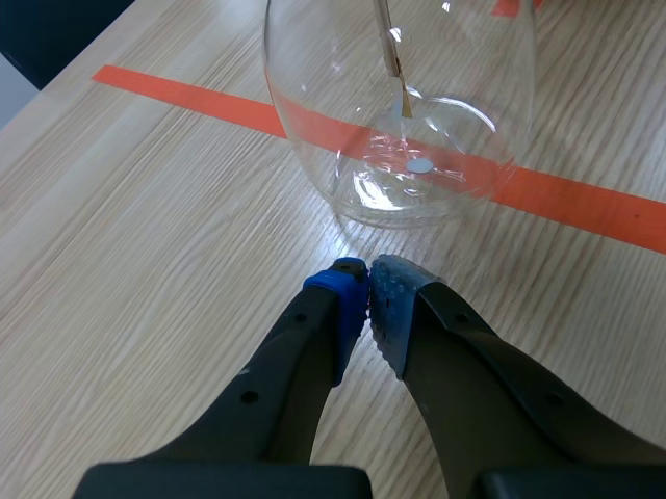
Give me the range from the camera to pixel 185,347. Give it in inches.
7.2 in
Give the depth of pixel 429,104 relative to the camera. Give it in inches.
8.0 in
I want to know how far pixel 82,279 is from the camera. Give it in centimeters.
23.1 cm
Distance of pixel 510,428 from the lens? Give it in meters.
0.069 m
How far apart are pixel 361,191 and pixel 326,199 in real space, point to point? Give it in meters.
0.018 m
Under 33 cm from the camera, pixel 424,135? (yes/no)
Yes
